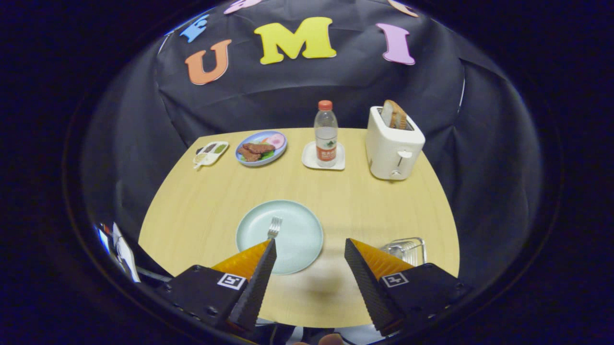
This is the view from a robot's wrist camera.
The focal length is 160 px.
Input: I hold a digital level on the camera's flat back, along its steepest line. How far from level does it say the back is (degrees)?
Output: 41
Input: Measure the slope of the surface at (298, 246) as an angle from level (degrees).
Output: 2
